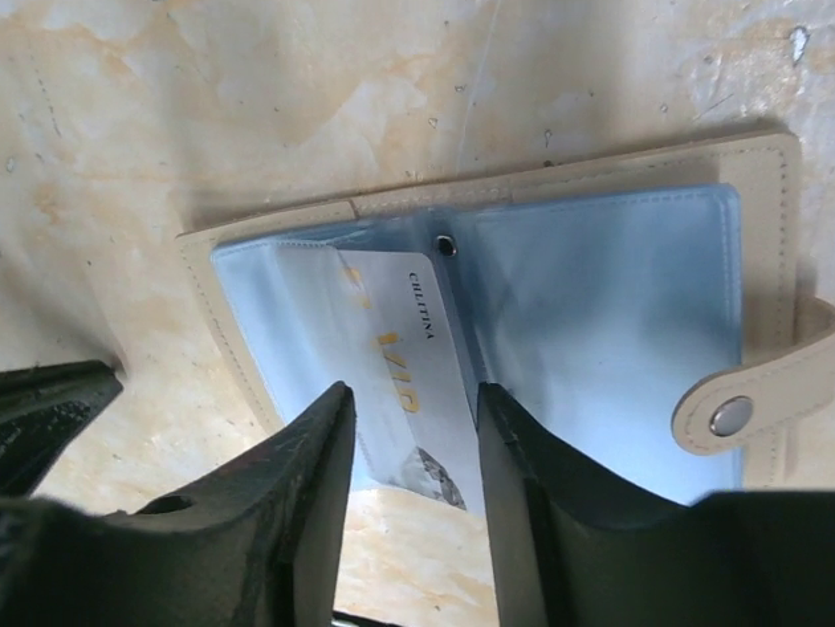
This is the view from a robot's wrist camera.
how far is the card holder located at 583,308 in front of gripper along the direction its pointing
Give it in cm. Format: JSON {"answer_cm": 0.9}
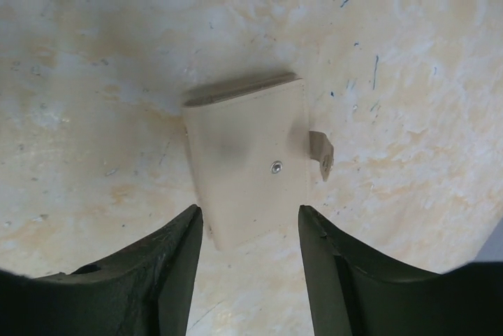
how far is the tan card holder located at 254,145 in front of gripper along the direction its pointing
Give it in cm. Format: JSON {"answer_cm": 5.6}
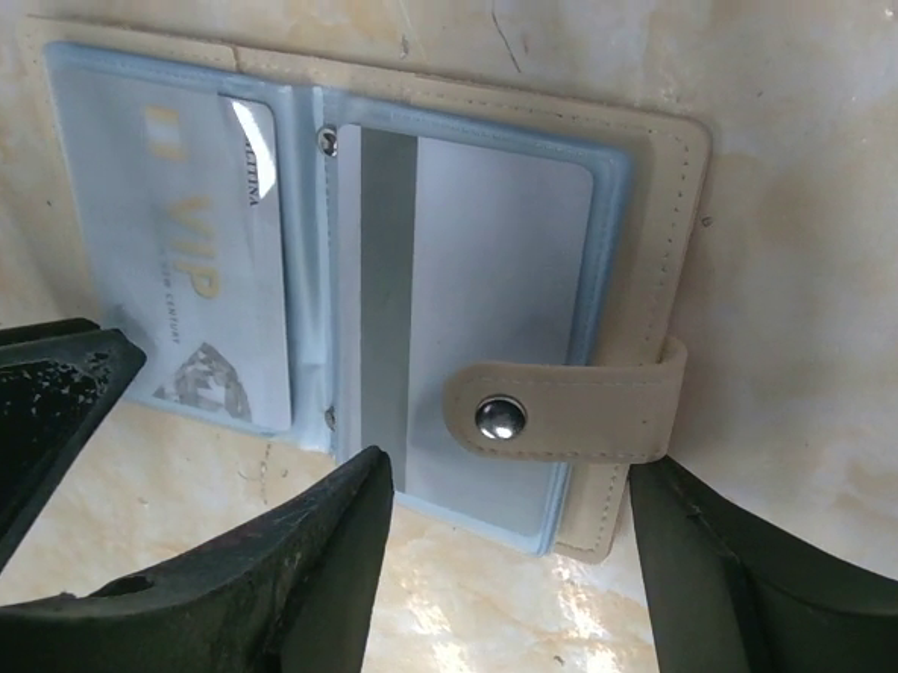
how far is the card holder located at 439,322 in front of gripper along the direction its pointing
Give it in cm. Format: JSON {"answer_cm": 2.0}
